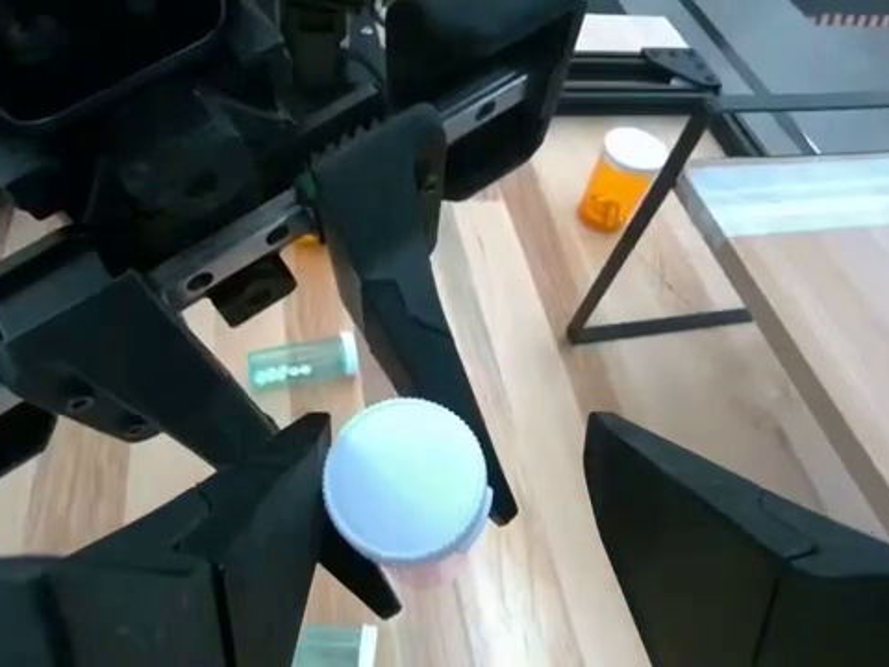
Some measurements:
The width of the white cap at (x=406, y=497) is 25 millimetres.
